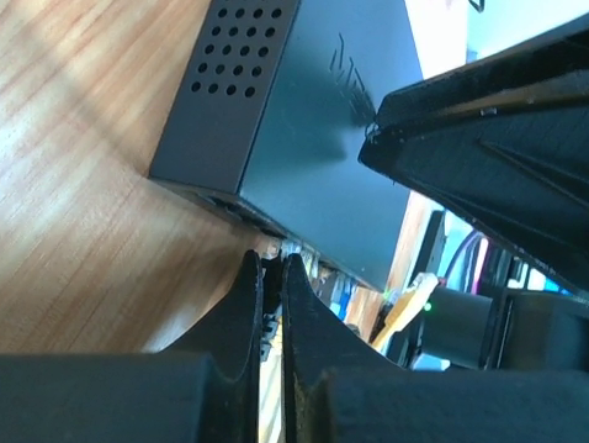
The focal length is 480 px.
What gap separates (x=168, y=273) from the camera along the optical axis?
0.124 metres

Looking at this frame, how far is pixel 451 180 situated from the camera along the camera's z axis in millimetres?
147

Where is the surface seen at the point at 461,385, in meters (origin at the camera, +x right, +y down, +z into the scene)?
(0.011, 0.011, 0.034)

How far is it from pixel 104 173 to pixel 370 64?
96 millimetres

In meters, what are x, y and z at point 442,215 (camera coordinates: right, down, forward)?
(0.146, -0.007, 0.481)

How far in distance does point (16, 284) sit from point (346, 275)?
141 millimetres

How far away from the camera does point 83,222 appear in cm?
9.5

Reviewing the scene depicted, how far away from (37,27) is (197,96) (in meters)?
0.038

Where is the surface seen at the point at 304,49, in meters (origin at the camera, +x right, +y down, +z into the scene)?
(0.002, -0.041, 0.113)

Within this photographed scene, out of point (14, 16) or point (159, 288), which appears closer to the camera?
point (14, 16)

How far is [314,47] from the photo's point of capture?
0.117 m

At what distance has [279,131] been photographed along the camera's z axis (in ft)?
0.360

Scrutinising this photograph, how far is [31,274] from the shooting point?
87mm

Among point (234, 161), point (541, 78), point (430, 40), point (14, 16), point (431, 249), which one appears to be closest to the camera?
point (14, 16)

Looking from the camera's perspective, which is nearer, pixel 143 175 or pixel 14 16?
pixel 14 16

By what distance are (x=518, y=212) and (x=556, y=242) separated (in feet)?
0.046

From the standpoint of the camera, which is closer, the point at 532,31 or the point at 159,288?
the point at 159,288

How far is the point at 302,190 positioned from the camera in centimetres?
12.8

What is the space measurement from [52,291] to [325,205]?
8.0cm

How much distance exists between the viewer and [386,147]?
14.8 centimetres

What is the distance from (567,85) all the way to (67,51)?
0.114 metres

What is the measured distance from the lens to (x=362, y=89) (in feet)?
0.508

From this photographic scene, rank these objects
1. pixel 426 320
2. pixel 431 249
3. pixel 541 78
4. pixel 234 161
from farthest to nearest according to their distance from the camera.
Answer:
pixel 431 249 → pixel 426 320 → pixel 541 78 → pixel 234 161
